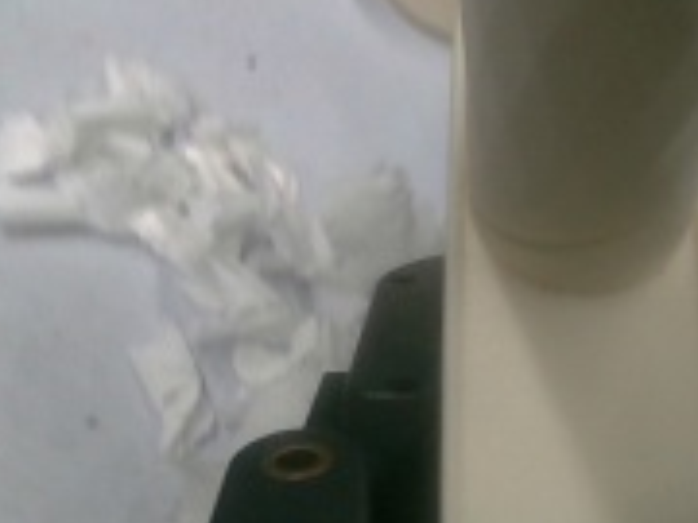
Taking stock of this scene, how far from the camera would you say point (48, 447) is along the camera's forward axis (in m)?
0.174

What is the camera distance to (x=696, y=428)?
74mm

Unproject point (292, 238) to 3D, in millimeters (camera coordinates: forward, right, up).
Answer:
(217, -13, 6)

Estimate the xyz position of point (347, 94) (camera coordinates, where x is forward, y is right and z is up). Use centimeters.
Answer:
(25.6, 0.1, 4.9)

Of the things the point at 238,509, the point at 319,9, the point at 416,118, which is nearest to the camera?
the point at 238,509

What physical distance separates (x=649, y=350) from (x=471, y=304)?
0.061ft

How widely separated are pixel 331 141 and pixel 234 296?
61 mm

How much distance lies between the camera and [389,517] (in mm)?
77

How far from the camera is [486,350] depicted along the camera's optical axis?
82 mm

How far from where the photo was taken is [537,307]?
0.277 feet

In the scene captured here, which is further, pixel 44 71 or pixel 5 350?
pixel 44 71

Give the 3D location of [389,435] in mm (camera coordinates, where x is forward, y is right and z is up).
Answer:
(80, 4, -17)

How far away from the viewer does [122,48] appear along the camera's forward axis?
24.8 cm

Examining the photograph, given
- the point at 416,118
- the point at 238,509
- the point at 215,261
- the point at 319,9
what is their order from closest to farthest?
the point at 238,509, the point at 215,261, the point at 416,118, the point at 319,9

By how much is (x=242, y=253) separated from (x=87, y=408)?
0.053 metres

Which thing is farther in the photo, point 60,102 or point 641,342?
point 60,102

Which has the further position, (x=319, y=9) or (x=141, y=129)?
(x=319, y=9)

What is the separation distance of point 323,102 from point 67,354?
0.105 meters

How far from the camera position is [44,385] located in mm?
182

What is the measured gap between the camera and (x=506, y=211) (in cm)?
8.6

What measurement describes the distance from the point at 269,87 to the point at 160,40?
0.033m

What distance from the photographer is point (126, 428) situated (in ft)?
0.587
